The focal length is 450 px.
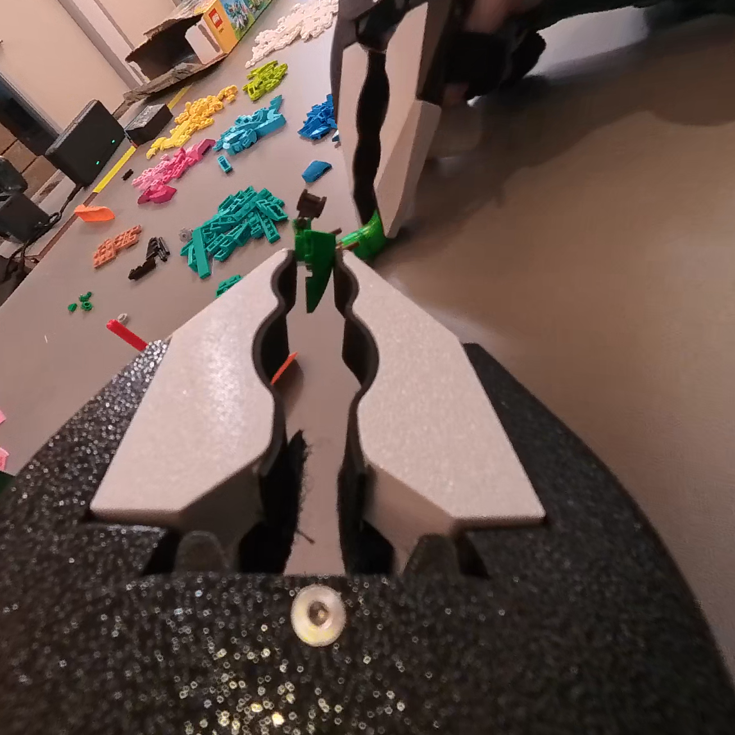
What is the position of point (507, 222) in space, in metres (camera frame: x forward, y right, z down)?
(0.212, 0.063, -0.070)

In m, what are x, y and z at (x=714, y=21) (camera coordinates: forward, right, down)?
(0.225, 0.172, -0.176)

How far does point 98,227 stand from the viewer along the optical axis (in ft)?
1.400

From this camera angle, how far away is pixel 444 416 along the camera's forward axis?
0.272ft

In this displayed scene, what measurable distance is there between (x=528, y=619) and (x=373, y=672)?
18 mm

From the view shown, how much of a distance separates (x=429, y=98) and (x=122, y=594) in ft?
0.677

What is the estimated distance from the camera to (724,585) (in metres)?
0.129

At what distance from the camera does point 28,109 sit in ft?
10.077

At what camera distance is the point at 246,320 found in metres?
0.098

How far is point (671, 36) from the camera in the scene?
23.2cm

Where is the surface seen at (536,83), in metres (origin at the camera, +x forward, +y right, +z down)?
(0.257, 0.097, -0.169)

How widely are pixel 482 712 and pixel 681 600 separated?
31 millimetres

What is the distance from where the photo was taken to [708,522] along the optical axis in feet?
0.443

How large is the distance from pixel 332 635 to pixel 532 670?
2.1 cm

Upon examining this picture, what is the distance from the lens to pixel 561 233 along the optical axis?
19.7 cm

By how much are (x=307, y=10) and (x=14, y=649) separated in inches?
26.89

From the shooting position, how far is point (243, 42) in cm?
58.8

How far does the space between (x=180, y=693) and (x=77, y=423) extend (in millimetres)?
46
